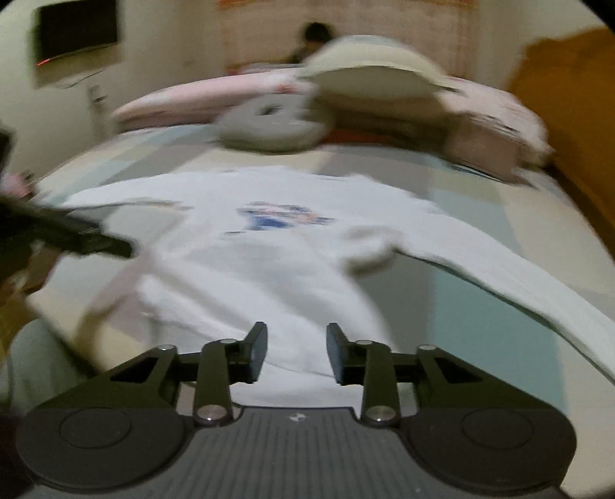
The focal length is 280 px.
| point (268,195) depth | 49.1 cm |
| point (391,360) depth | 8.2 cm |
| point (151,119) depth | 110.2 cm |
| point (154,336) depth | 26.5 cm |
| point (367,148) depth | 69.8 cm |
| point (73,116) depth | 129.6 cm |
